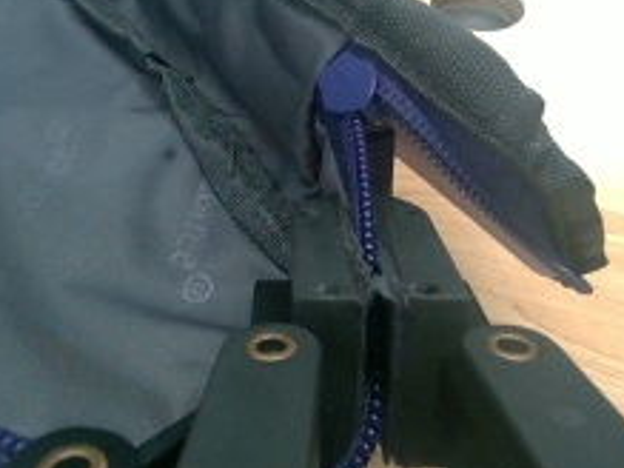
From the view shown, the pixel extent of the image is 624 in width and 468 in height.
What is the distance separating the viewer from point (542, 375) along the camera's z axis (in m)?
0.07

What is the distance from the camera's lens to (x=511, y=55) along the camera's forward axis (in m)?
0.30

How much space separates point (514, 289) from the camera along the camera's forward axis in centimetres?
22.0

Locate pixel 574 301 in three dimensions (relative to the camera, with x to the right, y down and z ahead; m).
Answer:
(0.091, 0.023, 0.218)

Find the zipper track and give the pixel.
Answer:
(360,224)

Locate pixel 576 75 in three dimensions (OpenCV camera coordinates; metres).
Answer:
(0.126, -0.076, 0.294)

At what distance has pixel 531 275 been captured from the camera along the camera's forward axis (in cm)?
22.4

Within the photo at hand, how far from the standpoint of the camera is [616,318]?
214 millimetres

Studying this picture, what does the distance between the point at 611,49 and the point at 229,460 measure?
1.036 ft

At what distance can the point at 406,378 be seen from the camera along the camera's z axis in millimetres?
79

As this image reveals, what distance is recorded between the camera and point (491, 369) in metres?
0.07

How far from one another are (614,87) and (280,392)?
281 mm

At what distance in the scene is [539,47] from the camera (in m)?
0.31
